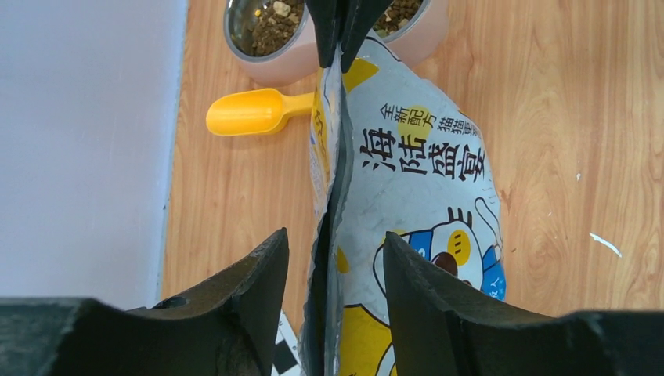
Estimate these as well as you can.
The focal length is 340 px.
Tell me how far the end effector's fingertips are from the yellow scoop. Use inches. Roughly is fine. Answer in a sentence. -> I'd put it at 13 inches.
